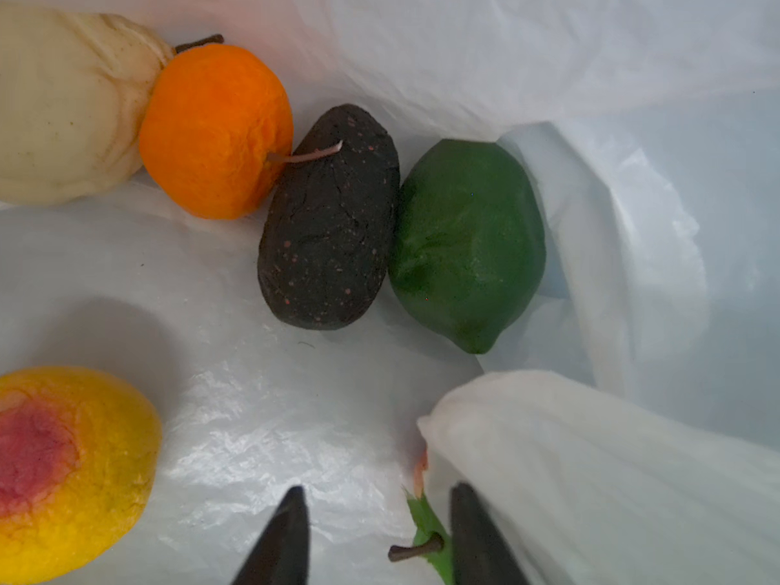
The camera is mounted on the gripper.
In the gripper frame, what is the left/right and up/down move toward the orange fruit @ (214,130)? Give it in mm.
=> The sideways and vertical offset from the gripper's axis to the orange fruit @ (214,130) is 56 mm to the left and 56 mm up.
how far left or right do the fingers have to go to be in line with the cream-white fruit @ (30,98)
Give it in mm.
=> For the cream-white fruit @ (30,98): 107 mm to the left.
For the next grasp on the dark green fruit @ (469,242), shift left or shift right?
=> I'd say right.
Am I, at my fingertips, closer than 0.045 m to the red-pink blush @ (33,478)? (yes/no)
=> no
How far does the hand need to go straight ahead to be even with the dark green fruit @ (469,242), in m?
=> 0.084 m in the pointing direction.
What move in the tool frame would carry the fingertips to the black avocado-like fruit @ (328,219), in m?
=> The fingertips will meet the black avocado-like fruit @ (328,219) after a gripper-frame move of 0.017 m to the left, 0.028 m up and 0.085 m forward.
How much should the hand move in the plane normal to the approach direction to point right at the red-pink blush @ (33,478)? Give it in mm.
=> The alignment correction needed for the red-pink blush @ (33,478) in the end effector's frame is 100 mm to the left and 24 mm down.
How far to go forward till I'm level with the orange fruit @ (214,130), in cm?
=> The orange fruit @ (214,130): 9.3 cm.
